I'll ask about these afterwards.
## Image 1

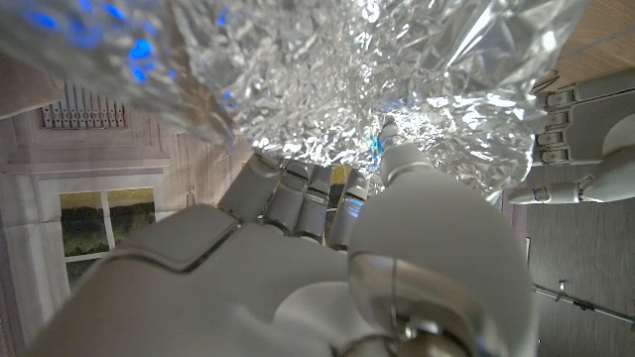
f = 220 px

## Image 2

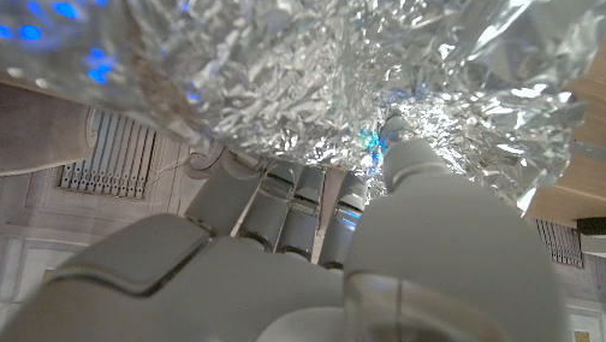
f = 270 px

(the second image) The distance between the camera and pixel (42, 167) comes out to 43.7 cm.
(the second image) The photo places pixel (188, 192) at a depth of 46.6 cm.
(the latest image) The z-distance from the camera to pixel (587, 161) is 28.2 cm.
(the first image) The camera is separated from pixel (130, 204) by 47.5 cm.
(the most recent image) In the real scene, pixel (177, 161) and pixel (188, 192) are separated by 5.2 cm, point to point.
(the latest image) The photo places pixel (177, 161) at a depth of 47.2 cm.
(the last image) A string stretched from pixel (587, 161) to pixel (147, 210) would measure 59.6 cm.
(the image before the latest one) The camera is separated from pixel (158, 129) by 48.3 cm.
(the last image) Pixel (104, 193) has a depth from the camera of 45.0 cm.
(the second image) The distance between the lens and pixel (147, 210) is 45.1 cm.
